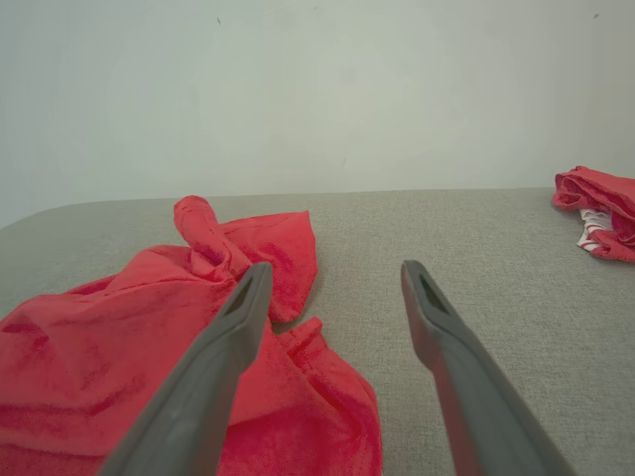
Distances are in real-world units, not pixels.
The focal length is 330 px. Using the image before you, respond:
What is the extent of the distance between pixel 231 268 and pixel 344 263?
112 millimetres

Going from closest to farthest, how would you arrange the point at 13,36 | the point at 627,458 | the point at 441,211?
the point at 627,458 → the point at 441,211 → the point at 13,36

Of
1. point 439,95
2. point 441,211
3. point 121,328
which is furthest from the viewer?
point 439,95

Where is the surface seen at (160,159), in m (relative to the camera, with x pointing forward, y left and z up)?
(0.717, 0.322, 0.161)

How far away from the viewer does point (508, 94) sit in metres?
0.516

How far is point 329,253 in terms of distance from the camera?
30.7 centimetres

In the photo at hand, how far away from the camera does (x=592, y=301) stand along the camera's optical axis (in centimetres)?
21.5

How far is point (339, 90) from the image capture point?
579 millimetres

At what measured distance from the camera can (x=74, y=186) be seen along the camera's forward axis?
791 mm

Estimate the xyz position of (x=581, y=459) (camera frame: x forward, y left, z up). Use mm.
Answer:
(134, -126, -106)

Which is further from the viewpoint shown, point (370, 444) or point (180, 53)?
point (180, 53)

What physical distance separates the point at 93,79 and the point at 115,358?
2.219 ft

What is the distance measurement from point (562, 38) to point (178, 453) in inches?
26.01

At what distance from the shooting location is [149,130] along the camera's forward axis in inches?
27.24

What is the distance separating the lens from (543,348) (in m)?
0.188

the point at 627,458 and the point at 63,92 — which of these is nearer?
the point at 627,458

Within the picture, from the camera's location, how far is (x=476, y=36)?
0.496 meters

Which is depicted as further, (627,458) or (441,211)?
(441,211)

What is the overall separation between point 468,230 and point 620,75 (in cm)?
42.1

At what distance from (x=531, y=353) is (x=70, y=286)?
1.226 feet

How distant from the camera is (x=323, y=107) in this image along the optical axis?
597 mm

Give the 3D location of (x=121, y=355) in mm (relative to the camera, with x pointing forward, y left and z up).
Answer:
(193, 113, -68)

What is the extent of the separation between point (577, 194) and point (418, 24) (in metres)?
0.360
